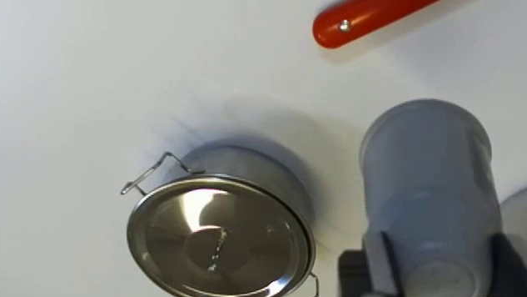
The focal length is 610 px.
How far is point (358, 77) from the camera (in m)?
0.308
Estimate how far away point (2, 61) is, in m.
0.311
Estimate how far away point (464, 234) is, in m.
0.166
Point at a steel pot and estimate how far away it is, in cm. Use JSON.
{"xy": [221, 243], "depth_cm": 33.1}
